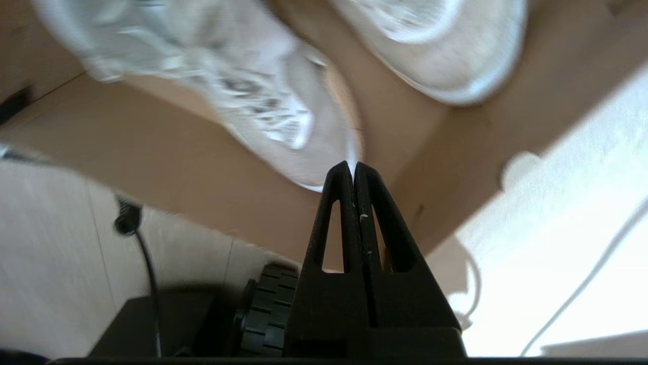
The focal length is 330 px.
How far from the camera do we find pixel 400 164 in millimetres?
303

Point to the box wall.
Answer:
[202, 172]
